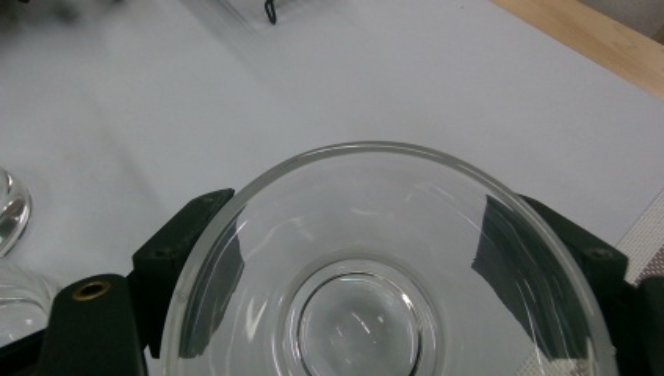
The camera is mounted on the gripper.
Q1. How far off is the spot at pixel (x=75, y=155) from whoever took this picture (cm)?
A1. 19.8

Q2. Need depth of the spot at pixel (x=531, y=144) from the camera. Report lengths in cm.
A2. 19.7

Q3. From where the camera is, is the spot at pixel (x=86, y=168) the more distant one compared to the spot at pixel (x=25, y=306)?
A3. Yes.

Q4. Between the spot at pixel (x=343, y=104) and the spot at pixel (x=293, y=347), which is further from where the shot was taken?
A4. spot at pixel (x=343, y=104)

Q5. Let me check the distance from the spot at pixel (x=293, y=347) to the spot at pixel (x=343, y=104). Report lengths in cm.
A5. 14.6

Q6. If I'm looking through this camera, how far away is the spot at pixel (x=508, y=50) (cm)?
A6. 23.3

